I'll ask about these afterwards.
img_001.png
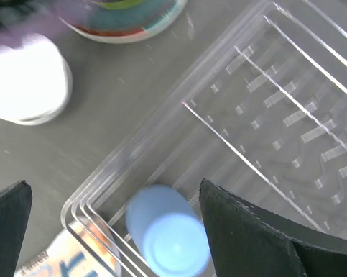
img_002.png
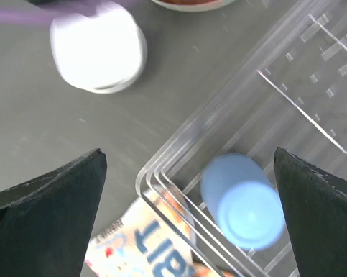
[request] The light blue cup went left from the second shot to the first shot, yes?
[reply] yes
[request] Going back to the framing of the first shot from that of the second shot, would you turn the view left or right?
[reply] right
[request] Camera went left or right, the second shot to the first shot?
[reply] right
